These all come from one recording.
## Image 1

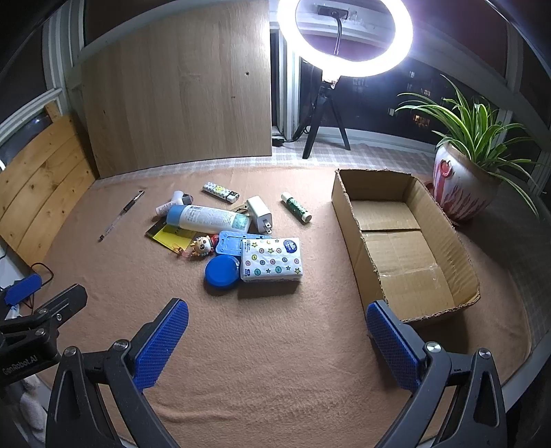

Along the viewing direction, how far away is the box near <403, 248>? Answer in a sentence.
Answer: The box near <403, 248> sits about 299 mm away.
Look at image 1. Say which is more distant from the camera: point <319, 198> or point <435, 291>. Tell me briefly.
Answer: Farther: point <319, 198>
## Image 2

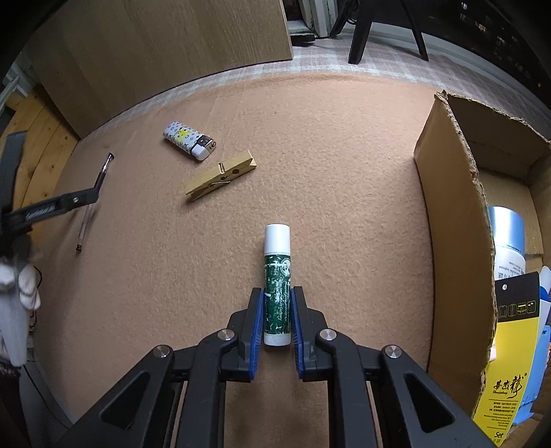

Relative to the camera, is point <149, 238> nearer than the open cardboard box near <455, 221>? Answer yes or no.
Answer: no
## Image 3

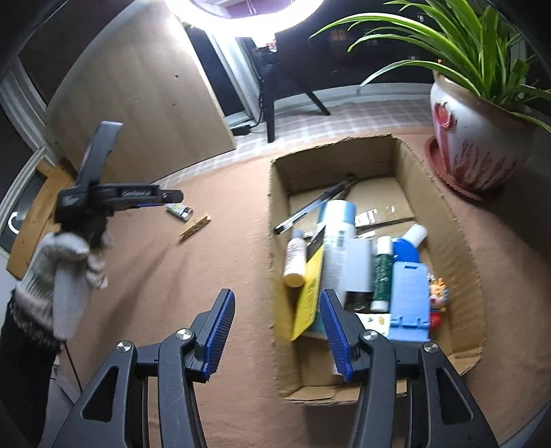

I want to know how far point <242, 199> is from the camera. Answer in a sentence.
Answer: Its depth is about 331 mm.
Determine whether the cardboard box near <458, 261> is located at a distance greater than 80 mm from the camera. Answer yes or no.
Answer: yes
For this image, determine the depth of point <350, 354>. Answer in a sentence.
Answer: It's 68 mm away.
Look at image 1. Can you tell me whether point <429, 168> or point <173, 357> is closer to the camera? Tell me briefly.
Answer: Closer: point <173, 357>
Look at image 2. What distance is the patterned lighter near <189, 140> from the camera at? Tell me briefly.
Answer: 176 mm, roughly.
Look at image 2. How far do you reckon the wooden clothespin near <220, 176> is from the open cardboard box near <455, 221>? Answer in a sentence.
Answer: I get 158 mm.
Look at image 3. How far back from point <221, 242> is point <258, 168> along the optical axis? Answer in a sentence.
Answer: That's about 61 mm.
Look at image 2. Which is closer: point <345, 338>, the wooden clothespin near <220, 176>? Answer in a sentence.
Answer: Pretty sure it's point <345, 338>.
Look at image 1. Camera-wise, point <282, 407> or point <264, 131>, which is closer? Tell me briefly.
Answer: Closer: point <282, 407>
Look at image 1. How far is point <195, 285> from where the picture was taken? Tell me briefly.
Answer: Close to 272 mm.
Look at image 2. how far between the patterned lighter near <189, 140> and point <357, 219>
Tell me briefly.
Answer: Best guess: 164 mm.
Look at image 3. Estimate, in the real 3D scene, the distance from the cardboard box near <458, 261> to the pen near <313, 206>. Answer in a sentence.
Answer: They're about 160 mm apart.
